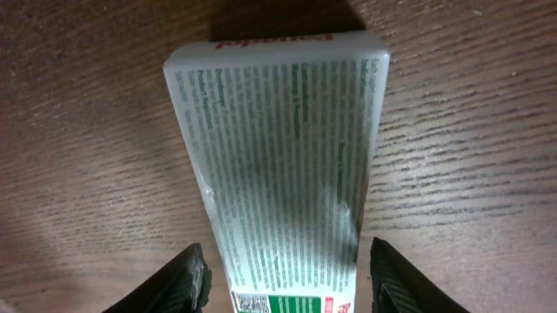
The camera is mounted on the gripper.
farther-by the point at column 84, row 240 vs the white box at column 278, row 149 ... 0.069 meters.
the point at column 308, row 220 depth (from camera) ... 0.085 meters.
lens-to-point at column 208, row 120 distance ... 0.070 meters.
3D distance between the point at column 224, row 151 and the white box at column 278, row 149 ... 0.014 meters.
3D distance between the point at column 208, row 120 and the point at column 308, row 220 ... 0.042 meters.
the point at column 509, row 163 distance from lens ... 0.103 meters.
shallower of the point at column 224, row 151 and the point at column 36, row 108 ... The point at column 224, row 151.
